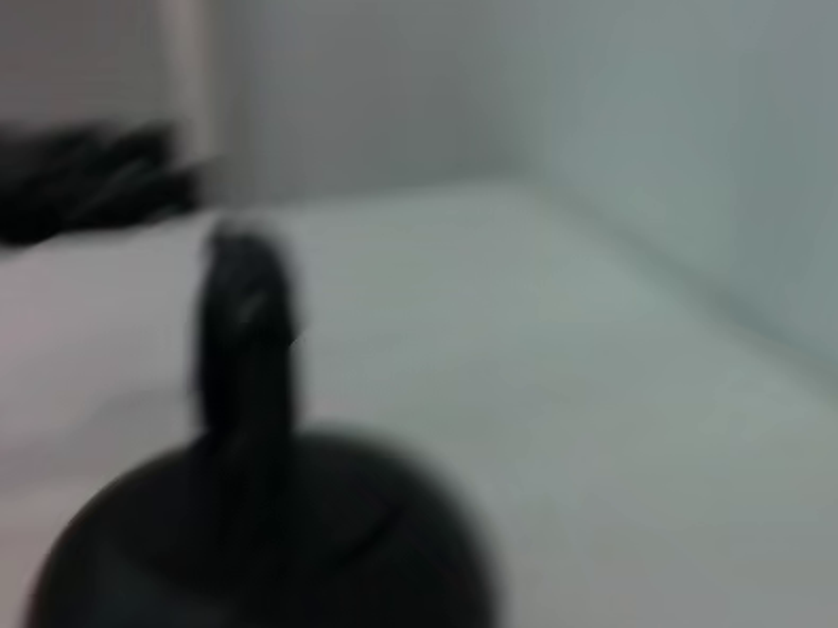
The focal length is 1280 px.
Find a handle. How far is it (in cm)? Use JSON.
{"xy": [247, 329], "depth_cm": 28.4}
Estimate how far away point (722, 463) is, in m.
0.513
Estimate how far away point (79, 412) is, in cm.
54.5
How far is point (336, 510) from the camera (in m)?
0.321
